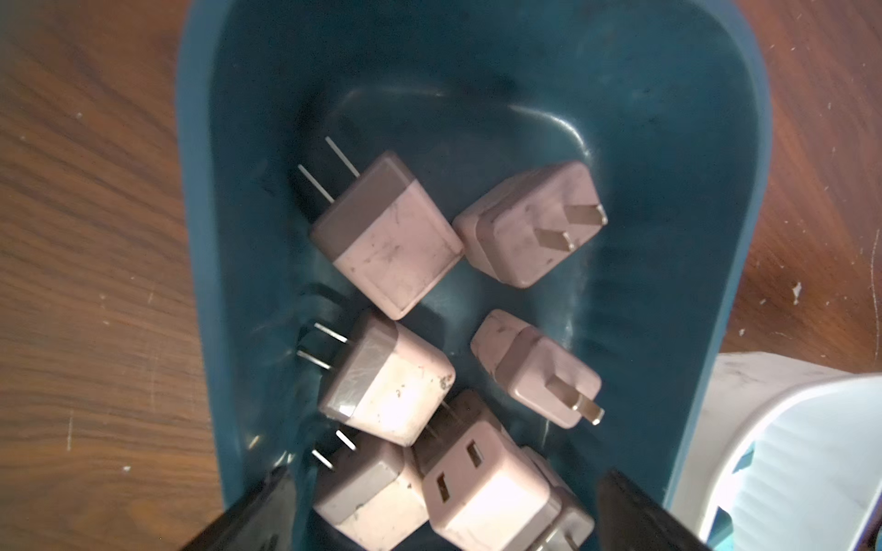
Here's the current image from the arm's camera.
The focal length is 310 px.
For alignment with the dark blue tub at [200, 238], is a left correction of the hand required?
yes
